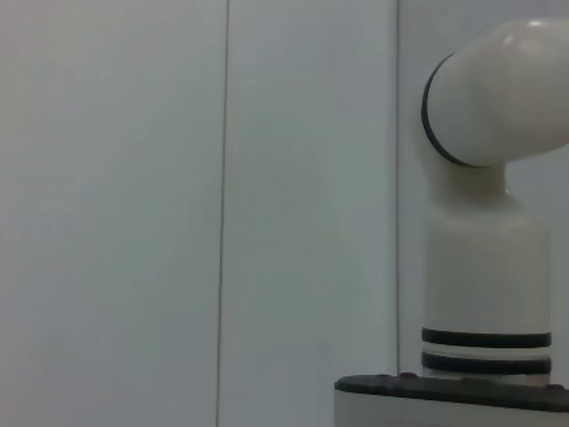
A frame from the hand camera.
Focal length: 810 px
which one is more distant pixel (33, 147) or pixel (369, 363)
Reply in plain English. Ranking pixel (33, 147) and pixel (369, 363) by depth, the farther comes out as pixel (369, 363).
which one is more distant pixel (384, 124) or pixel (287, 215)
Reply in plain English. Ranking pixel (384, 124) and pixel (287, 215) by depth, the farther comes out as pixel (384, 124).
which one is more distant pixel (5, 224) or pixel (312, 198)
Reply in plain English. Ranking pixel (5, 224) and pixel (312, 198) by depth, the farther comes out as pixel (312, 198).
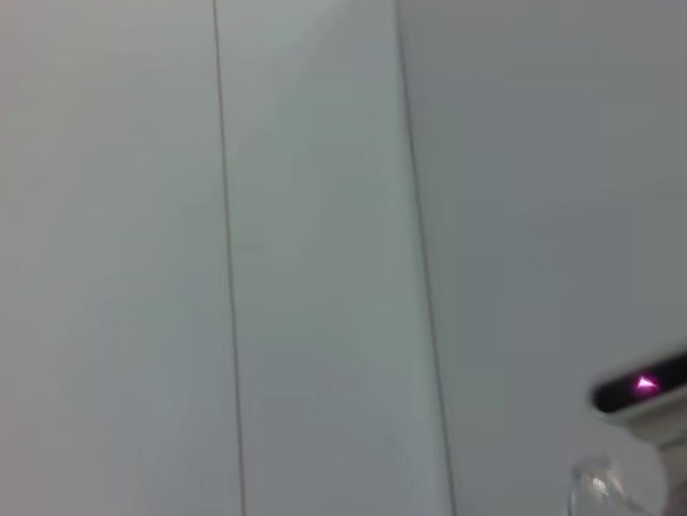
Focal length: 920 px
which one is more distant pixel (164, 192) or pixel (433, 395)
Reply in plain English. Ranking pixel (164, 192) and pixel (433, 395) by depth, the farther comes out as pixel (433, 395).
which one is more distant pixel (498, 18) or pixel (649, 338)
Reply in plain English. Ranking pixel (498, 18) and pixel (649, 338) by depth, the farther comes out as pixel (498, 18).
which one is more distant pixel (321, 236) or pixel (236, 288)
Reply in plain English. Ranking pixel (321, 236) and pixel (236, 288) by depth, the farther comes out as pixel (321, 236).
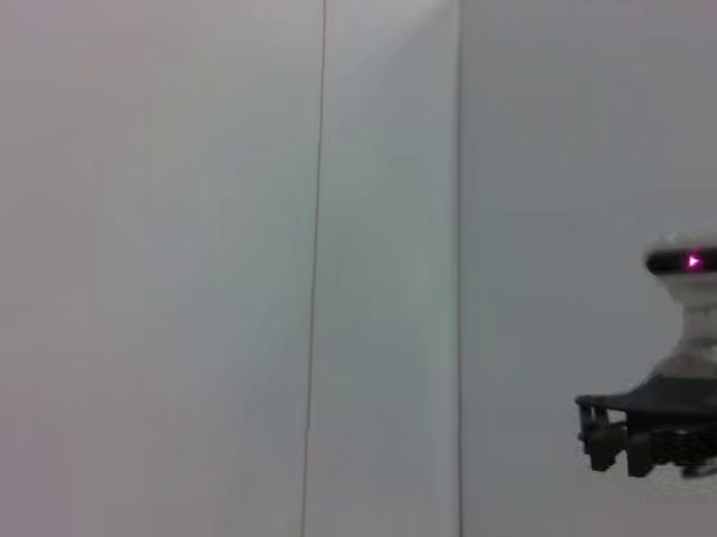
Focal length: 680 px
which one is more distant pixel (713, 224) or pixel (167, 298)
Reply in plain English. Ranking pixel (713, 224) and pixel (167, 298) by depth, the farther comes out as pixel (713, 224).
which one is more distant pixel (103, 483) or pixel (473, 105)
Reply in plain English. Ranking pixel (103, 483) and pixel (473, 105) by depth, the farther comes out as pixel (473, 105).
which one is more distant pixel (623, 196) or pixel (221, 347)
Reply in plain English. Ranking pixel (623, 196) and pixel (221, 347) by depth, the farther comes out as pixel (623, 196).
